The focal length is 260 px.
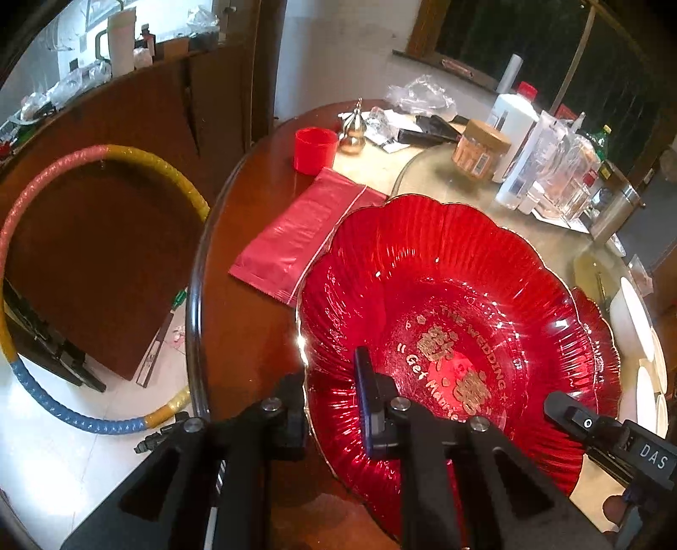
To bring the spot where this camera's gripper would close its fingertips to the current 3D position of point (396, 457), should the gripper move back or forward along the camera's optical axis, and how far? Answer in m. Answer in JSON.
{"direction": "back", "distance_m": 0.066}

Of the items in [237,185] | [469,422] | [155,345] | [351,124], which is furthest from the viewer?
[155,345]

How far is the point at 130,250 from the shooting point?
629 mm

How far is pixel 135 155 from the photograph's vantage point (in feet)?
1.675

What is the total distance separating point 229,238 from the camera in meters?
0.217

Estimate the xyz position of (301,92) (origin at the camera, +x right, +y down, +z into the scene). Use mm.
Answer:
(-218, -1237, 1314)

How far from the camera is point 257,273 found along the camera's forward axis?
7.60 inches

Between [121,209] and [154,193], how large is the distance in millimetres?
134

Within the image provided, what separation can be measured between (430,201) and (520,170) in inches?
8.96

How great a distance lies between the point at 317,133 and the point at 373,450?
0.322m

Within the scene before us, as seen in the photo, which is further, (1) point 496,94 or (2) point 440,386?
(1) point 496,94

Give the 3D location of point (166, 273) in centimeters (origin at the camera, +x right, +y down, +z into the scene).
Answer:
(-63.0, -4.6, 82.1)

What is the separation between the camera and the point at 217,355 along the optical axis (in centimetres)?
16.1

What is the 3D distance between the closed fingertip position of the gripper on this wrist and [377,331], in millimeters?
27

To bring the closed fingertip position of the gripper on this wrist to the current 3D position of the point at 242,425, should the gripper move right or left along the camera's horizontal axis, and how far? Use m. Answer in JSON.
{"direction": "left", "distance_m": 0.027}

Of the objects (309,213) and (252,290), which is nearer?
(252,290)

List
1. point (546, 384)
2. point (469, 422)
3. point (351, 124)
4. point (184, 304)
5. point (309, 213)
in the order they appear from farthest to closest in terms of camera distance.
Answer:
point (184, 304) → point (351, 124) → point (309, 213) → point (546, 384) → point (469, 422)

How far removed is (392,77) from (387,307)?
5.045 feet

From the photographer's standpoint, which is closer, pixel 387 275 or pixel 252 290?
pixel 387 275

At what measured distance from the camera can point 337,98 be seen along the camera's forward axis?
130.2 centimetres

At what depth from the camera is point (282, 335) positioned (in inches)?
7.02

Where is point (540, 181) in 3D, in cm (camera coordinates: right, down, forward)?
(29.8, -15.3, 26.9)

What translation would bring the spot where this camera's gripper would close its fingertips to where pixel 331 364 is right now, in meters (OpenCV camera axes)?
(-0.002, 0.000, -0.019)

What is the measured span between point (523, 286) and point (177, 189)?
3.061 ft

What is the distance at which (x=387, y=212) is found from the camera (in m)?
0.149

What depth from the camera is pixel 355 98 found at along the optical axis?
126.5 cm

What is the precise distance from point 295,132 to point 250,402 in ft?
1.219
